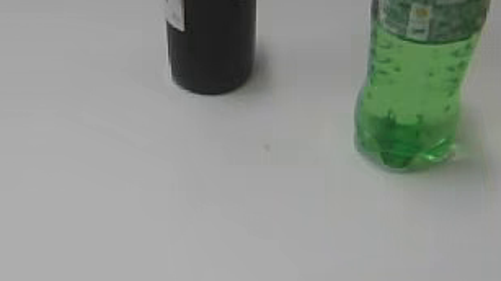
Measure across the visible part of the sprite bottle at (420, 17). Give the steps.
Physical size ≈ 5.6 cm
Edge pixels: (372, 10), (480, 27)
Size in the image = √((480 - 372)² + (27 - 10)²) = 109 px
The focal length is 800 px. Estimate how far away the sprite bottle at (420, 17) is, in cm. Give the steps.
Depth = focal length · physical size / size in the image = 800 · 5.6 / 109 = 41.1 cm
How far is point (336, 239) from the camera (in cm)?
45.5
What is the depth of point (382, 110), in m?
0.460
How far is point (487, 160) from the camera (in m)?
0.491
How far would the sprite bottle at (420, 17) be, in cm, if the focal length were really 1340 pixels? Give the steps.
Depth = focal length · physical size / size in the image = 1340 · 5.6 / 109 = 68.8 cm
